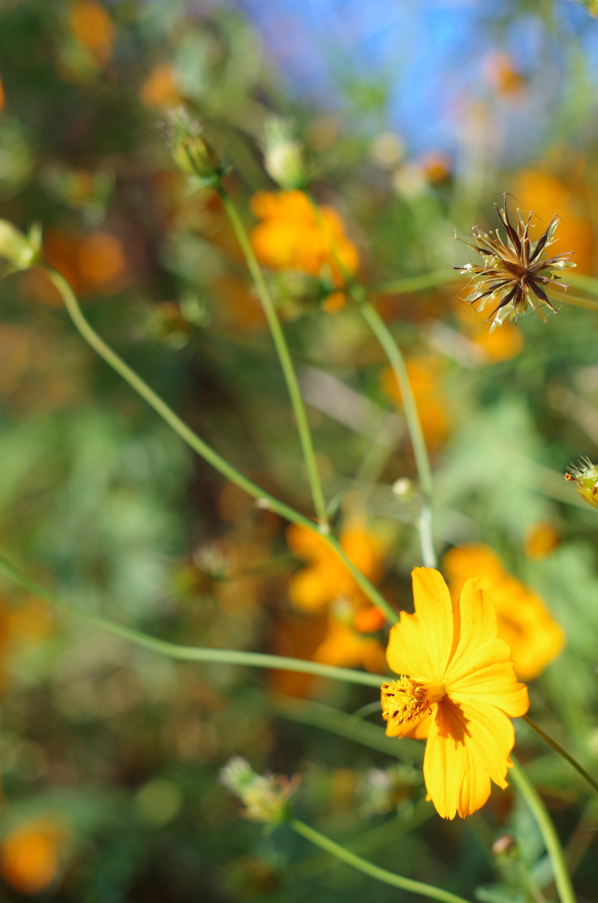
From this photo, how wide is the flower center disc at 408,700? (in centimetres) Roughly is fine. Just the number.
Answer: 1
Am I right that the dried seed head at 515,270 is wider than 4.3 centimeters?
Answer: no
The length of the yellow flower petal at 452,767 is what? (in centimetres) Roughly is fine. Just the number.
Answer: 2
